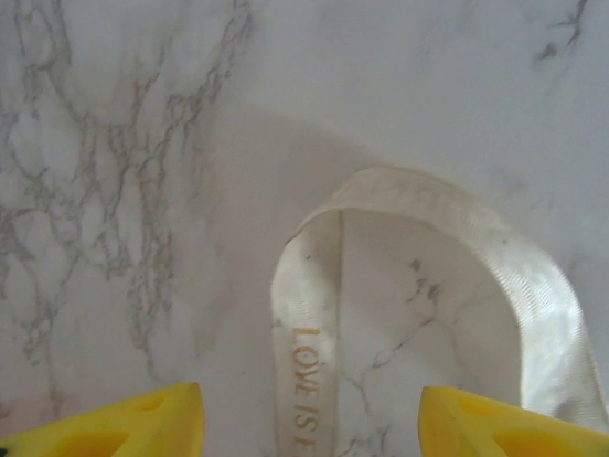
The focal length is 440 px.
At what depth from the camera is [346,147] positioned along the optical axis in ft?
0.435

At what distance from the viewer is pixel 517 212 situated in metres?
0.119

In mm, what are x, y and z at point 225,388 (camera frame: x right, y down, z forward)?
(-34, 69, 187)

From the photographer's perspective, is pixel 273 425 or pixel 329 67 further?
pixel 273 425

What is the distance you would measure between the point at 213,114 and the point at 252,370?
0.102 meters

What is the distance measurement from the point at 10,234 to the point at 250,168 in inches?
5.59

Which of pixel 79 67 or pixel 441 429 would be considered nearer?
pixel 441 429

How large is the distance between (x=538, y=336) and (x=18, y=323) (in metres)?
0.250

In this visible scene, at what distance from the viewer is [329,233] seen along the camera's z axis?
5.67 inches

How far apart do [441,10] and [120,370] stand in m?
0.204

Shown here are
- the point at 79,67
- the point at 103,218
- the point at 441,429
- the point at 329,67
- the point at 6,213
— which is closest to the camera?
the point at 441,429

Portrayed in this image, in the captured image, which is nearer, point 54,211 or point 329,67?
point 329,67

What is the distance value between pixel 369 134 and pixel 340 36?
1.11 inches

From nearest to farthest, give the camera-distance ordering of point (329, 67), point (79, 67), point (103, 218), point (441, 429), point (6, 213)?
point (441, 429) → point (329, 67) → point (79, 67) → point (103, 218) → point (6, 213)

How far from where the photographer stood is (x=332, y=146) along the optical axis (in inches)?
5.28

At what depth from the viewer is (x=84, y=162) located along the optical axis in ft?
0.580

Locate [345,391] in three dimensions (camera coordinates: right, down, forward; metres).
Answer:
(0.016, 0.062, 0.162)

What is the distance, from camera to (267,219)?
0.497 ft

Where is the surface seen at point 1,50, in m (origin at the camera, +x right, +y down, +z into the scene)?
(-0.120, -0.071, 0.174)

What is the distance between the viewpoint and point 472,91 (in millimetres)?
115

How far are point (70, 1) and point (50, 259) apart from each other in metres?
0.114

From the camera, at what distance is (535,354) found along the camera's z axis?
12.6 centimetres

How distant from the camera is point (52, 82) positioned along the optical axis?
17.0cm
